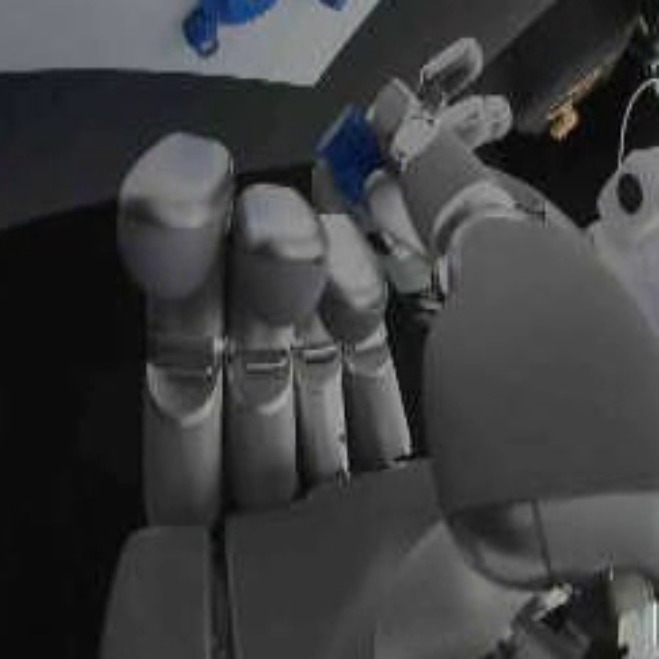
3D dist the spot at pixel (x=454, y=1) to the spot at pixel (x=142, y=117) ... 33.5 cm
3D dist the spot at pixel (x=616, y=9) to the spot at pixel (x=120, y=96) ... 134.1 cm
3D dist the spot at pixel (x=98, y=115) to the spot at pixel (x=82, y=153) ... 3.4 cm
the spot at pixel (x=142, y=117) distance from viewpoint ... 24.3 cm
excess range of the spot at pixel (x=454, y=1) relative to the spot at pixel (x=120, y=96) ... 10.9 cm
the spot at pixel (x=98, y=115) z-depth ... 21.3 cm
